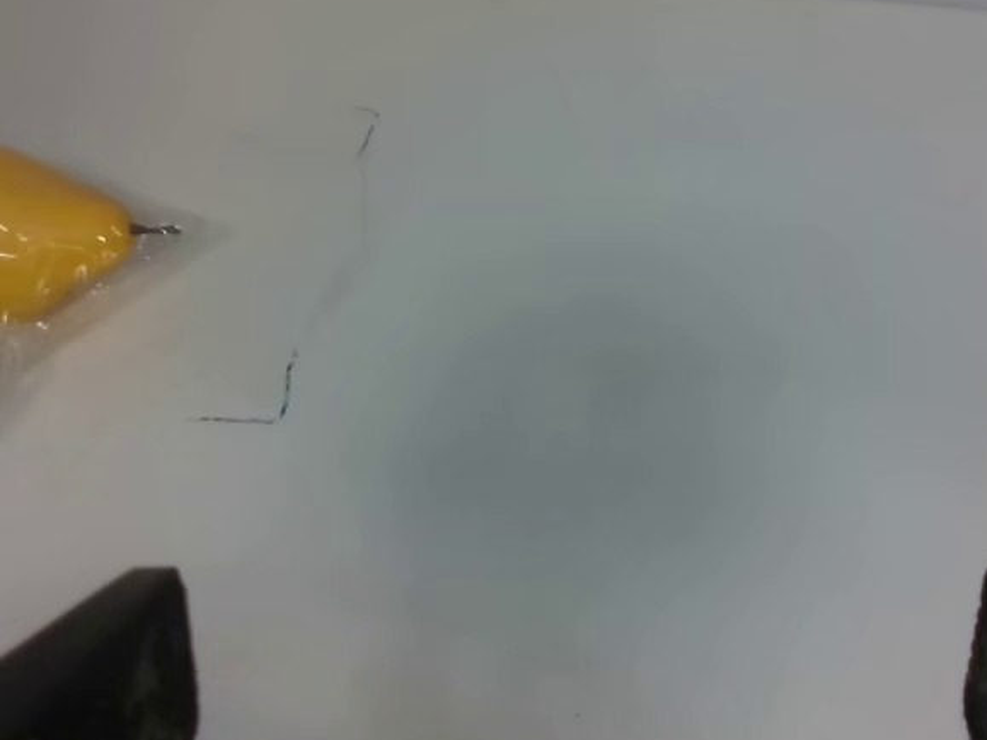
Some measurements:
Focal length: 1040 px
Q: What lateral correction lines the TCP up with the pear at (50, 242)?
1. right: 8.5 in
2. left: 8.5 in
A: 2
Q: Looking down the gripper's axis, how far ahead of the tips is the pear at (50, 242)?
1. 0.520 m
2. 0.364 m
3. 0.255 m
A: 2
